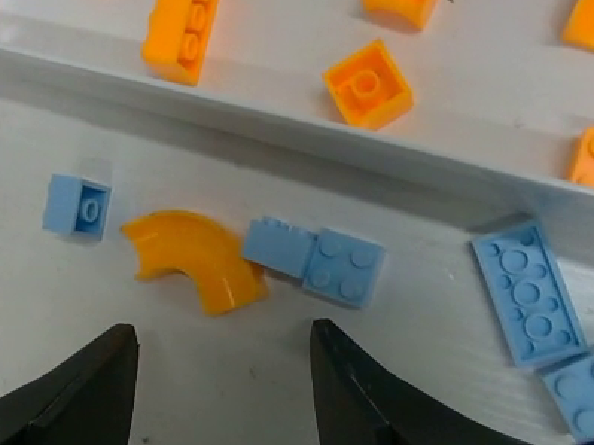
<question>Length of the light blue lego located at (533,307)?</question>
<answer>Roughly 3.1 cm</answer>
